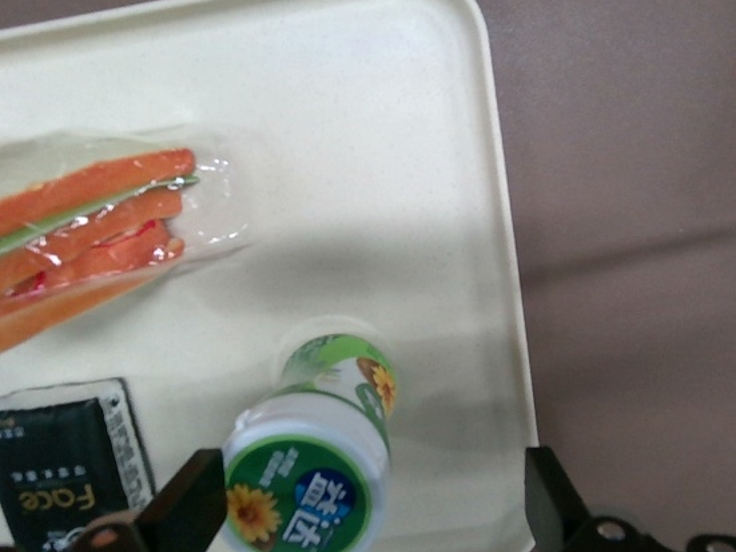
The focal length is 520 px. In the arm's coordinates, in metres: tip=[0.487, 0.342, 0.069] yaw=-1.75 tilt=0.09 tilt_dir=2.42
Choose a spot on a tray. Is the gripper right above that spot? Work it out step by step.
Tray: at (381, 155)
Where the gripper would land: (379, 452)
Gap right in the image ≈ -0.004 m
Gap up in the image ≈ 0.089 m
Image right, in the arm's axes = (cos(yaw), sin(yaw)) = (cos(-1.75), sin(-1.75)) = (-0.178, -0.984)
Image up, in the arm's axes = (-sin(yaw), cos(yaw)) = (0.984, -0.178)
Move = gap right × image right + gap up × image up = -0.004 × (-0.178, -0.984) + 0.089 × (0.984, -0.178) = (0.088, -0.012) m
Target = tip + move = (0.487, 0.342) + (0.088, -0.012) = (0.575, 0.330) m
Length of the move = √(0.088² + (-0.012)²) = 0.089 m
Lined up (within 0.02 m)? 0.089 ≥ 0.02, so no
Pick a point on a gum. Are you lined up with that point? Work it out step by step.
Gum: at (306, 496)
Where the gripper would land: (379, 452)
Gap right in the image ≈ -0.021 m
Gap up in the image ≈ -0.010 m
Image right, in the arm's axes = (cos(yaw), sin(yaw)) = (cos(-1.75), sin(-1.75)) = (-0.178, -0.984)
Image up, in the arm's axes = (-sin(yaw), cos(yaw)) = (0.984, -0.178)
Move = gap right × image right + gap up × image up = -0.021 × (-0.178, -0.984) + (-0.010) × (0.984, -0.178) = (-0.006, 0.022) m
Target = tip + move = (0.487, 0.342) + (-0.006, 0.022) = (0.481, 0.364) m
Length of the move = √((-0.006)² + 0.022²) = 0.023 m
Lined up (within 0.02 m)? 0.023 ≥ 0.02, so no
